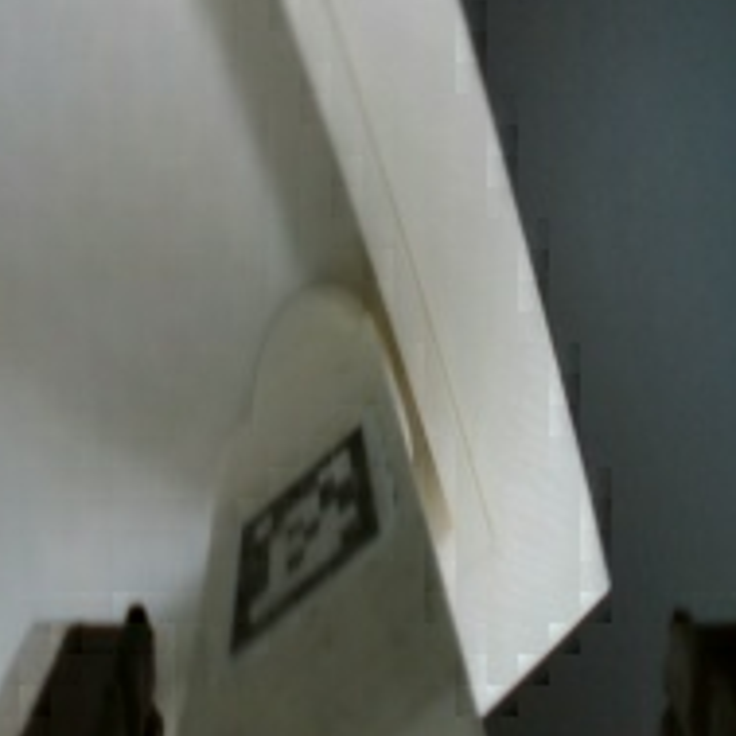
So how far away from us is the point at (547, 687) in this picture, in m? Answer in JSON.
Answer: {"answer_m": 0.173}
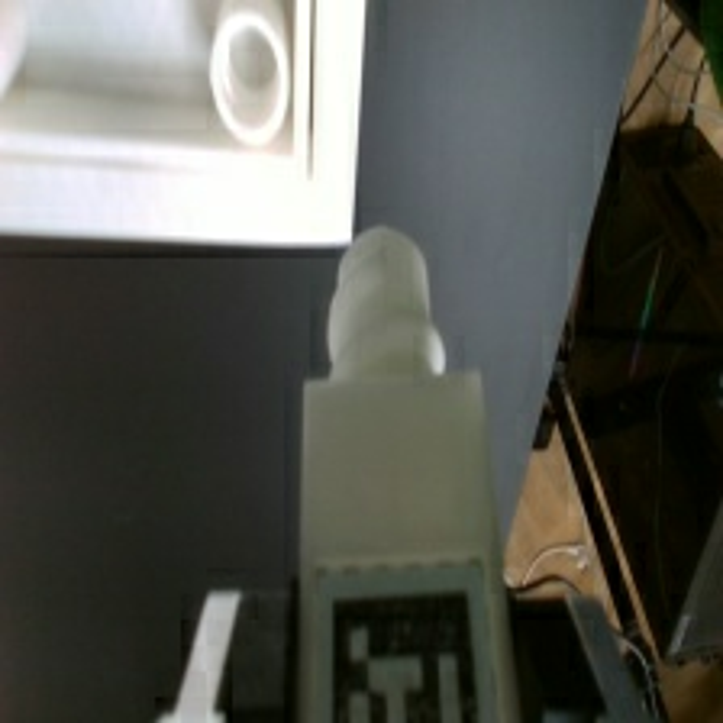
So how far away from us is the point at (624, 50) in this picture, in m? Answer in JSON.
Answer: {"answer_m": 0.267}
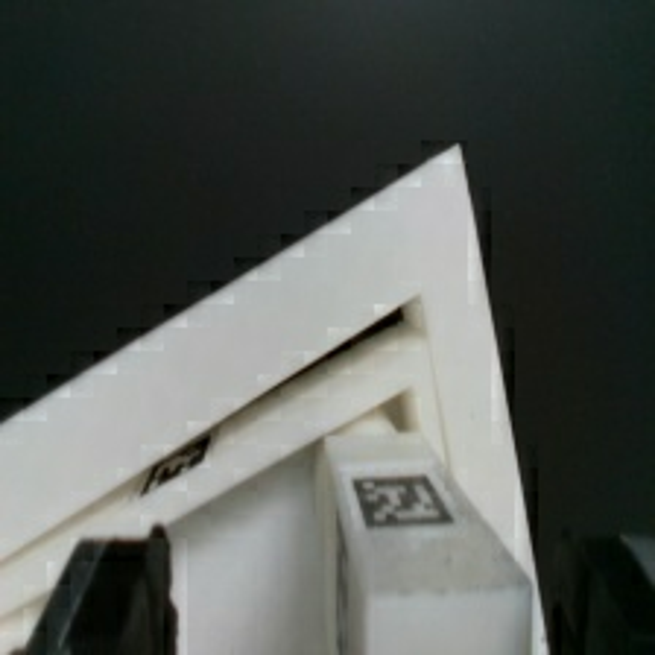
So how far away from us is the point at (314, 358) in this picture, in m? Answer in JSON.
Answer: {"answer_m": 0.140}
